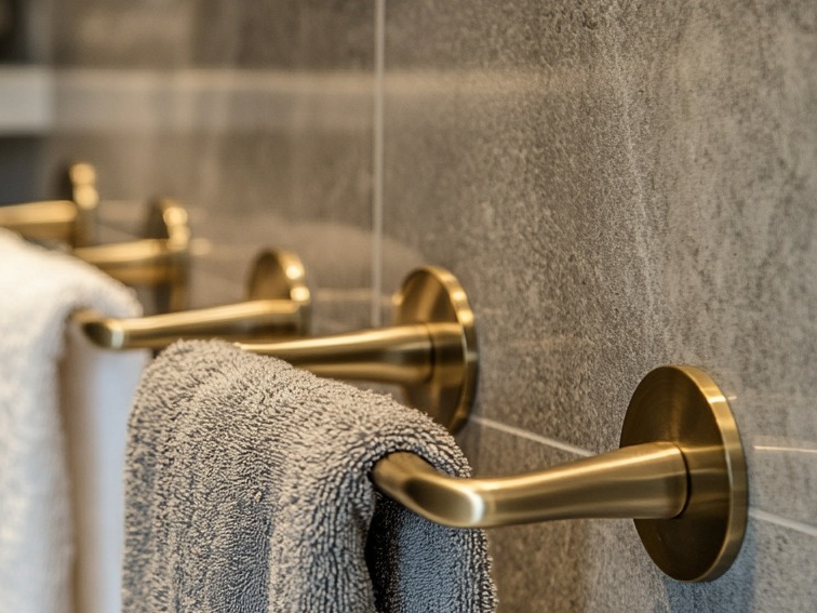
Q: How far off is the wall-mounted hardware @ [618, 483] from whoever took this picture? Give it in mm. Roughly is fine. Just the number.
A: 510
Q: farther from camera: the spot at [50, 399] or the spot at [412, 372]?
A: spot at [50, 399]
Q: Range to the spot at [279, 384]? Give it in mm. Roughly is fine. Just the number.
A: 574
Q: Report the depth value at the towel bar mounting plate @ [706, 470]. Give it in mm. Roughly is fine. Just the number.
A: 511
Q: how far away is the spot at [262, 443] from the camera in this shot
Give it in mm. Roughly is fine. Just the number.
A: 566
